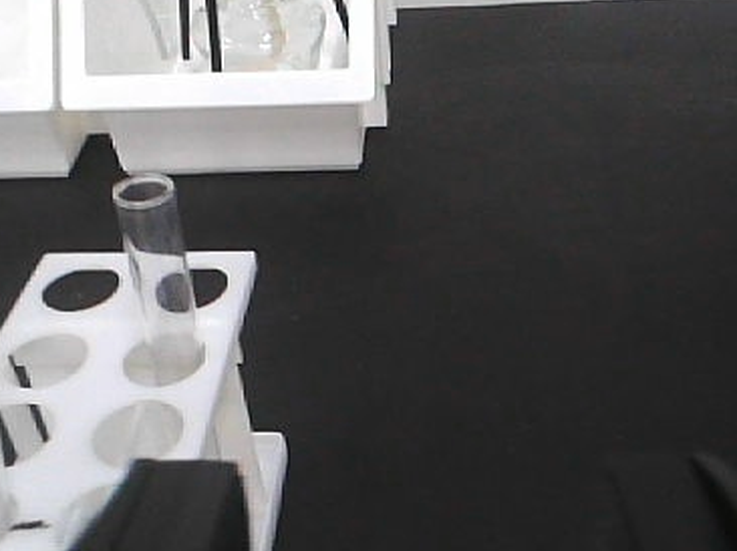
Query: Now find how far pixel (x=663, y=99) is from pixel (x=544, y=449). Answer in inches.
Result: 11.2
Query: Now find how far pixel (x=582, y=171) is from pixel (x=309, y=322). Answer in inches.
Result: 7.0
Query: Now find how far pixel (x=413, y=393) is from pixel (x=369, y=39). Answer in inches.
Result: 7.3
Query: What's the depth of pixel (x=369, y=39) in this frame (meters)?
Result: 0.489
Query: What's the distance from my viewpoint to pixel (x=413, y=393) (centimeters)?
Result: 40.2
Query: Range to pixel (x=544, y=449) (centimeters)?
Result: 37.4
